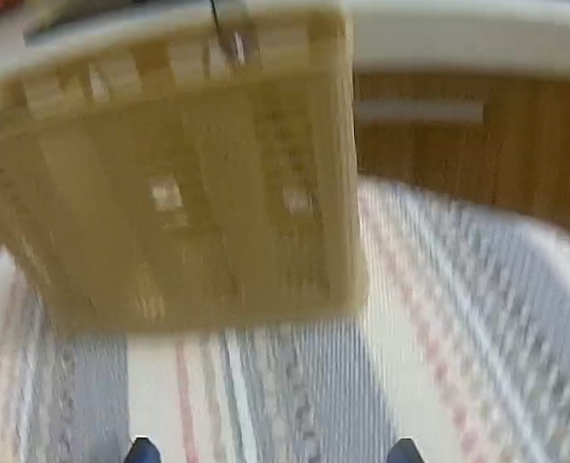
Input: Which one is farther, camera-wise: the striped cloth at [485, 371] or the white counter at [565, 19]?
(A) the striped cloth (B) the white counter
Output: B
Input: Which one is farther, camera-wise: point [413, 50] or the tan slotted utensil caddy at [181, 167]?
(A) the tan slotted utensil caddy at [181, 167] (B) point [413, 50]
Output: B
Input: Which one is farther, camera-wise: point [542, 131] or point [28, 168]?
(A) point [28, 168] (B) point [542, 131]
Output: B
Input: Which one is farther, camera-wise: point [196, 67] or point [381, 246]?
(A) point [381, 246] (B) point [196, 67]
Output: A
